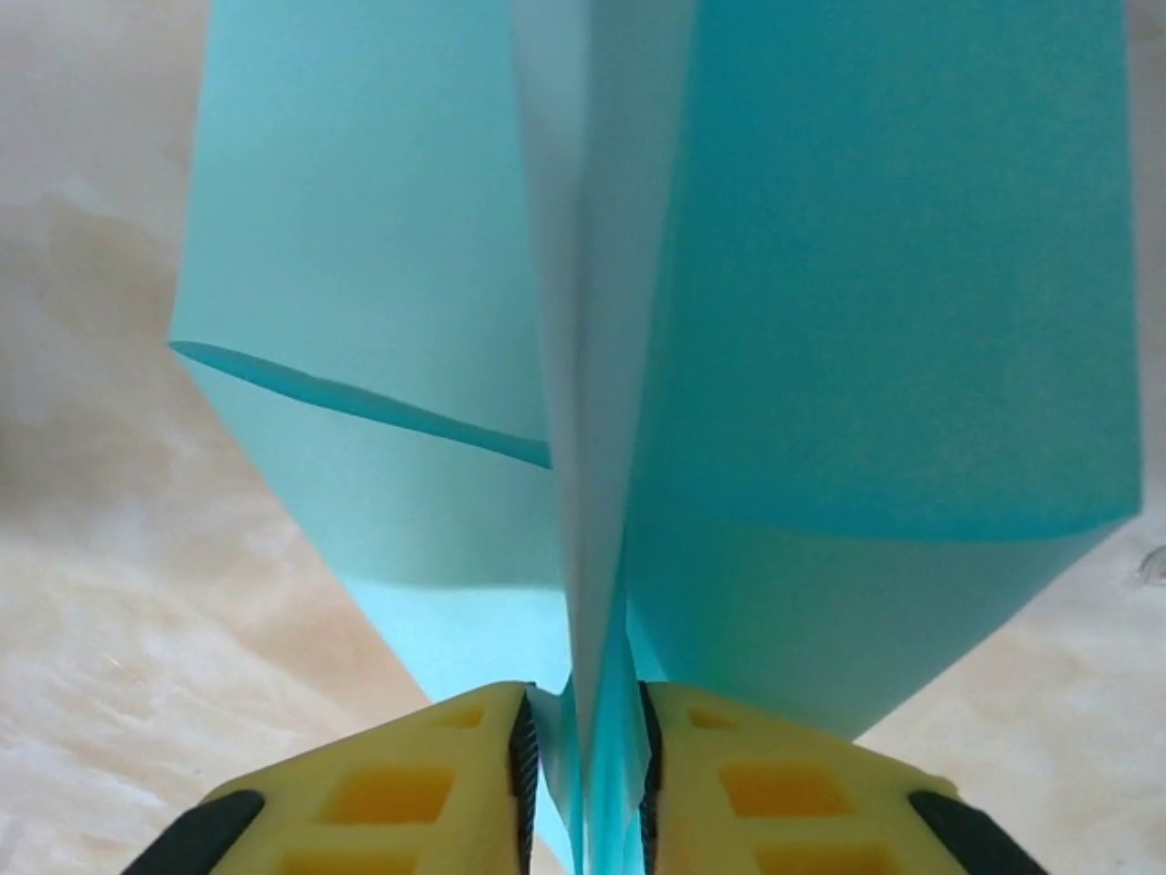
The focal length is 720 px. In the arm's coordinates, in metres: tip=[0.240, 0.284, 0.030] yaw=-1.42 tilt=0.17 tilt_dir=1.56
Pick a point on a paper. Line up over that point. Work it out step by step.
Paper: pixel (775, 272)
Spot straight below the gripper: (588, 716)
Offset right in the picture ≈ 0.019 m
Offset up in the picture ≈ 0.054 m
Picture right, in the arm's axes = (cos(yaw), sin(yaw)) = (cos(-1.42), sin(-1.42)) = (0.150, -0.989)
Picture up, in the arm's axes = (-sin(yaw), cos(yaw)) = (0.989, 0.150)
Move = offset right · picture right + offset up · picture up = 0.019 · (0.150, -0.989) + 0.054 · (0.989, 0.150) = (0.056, -0.011) m
Goal = tip + move = (0.240, 0.284) + (0.056, -0.011) = (0.296, 0.273) m
Distance to move = √(0.056² + (-0.011)²) = 0.057 m
Lined up before the move (within 0.02 m)? 0.057 ≥ 0.02, so no
